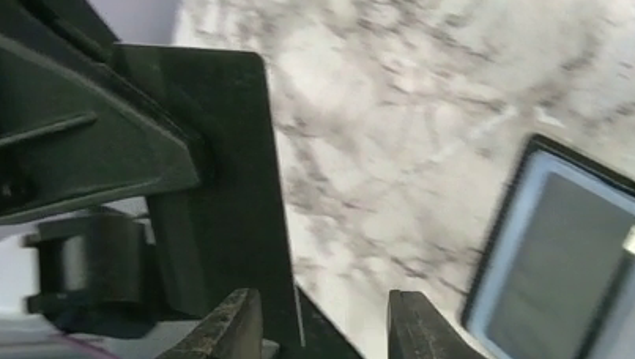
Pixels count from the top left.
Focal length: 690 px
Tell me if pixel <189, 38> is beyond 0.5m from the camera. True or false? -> true
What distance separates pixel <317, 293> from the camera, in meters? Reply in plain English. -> By my estimate, pixel <317, 293> is 0.458m from the camera.
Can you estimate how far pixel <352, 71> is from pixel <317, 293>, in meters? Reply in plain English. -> Measured point to point, pixel <317, 293> and pixel <352, 71> are 0.148m apart.
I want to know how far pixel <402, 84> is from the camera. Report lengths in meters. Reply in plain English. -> Pixel <402, 84> lies at roughly 0.398m from the camera.
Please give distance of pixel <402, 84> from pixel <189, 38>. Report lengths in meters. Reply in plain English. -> The distance separating pixel <402, 84> and pixel <189, 38> is roughly 0.343m.
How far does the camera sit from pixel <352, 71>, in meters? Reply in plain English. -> The range from the camera to pixel <352, 71> is 0.443m.
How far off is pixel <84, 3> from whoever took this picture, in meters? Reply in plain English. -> Pixel <84, 3> is at a depth of 0.209m.
